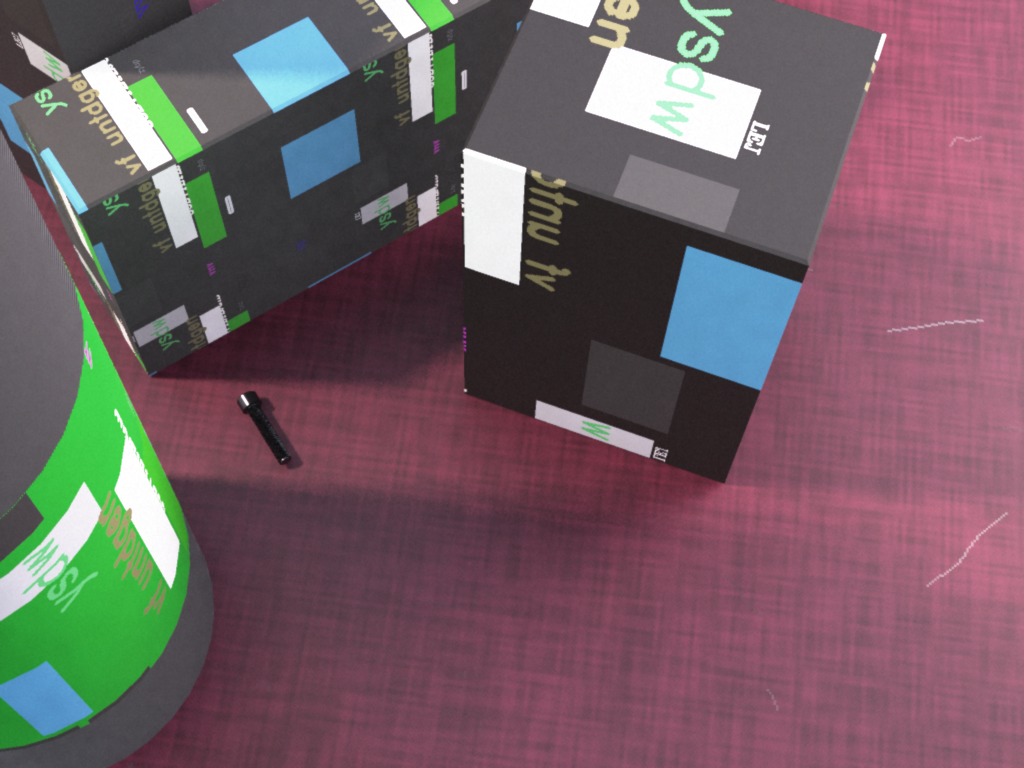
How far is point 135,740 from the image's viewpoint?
39.8 cm

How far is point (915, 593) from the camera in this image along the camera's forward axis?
427 millimetres

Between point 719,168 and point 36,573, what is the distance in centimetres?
16.4

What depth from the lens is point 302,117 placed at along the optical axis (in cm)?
39.2

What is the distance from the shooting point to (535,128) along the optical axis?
340 mm

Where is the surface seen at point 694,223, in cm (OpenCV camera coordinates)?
(3.9, -3.4, 33.1)

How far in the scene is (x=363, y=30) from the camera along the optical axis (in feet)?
1.292

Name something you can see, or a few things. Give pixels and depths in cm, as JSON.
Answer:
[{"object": "bolt", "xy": [263, 425], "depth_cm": 43.9}]

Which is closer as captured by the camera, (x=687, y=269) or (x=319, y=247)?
(x=687, y=269)

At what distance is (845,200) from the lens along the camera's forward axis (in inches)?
18.96

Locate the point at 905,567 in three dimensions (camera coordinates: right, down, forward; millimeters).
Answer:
(109, 51, 430)

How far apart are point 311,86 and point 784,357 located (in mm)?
162

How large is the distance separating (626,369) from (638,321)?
2.7 cm

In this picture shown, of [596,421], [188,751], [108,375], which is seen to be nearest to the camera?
[108,375]

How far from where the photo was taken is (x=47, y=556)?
290 mm

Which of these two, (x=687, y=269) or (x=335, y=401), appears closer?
(x=687, y=269)

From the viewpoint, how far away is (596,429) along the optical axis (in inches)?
17.25

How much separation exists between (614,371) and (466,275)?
0.156 ft
